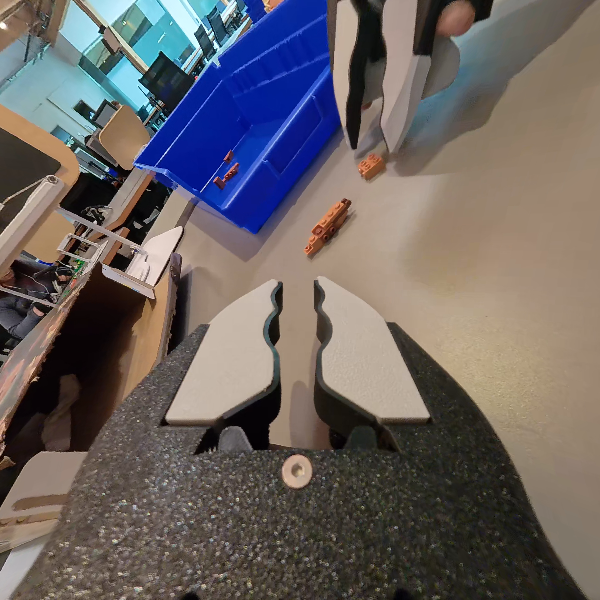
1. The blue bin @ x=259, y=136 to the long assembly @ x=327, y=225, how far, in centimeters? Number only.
31.6
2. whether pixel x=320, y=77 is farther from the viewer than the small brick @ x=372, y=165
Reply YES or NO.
YES
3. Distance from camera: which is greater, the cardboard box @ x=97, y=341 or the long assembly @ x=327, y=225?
cardboard box
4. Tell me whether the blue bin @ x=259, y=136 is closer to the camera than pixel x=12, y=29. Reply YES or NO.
YES
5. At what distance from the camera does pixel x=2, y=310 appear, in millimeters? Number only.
1644
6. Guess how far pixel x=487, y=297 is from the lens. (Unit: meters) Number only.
0.123
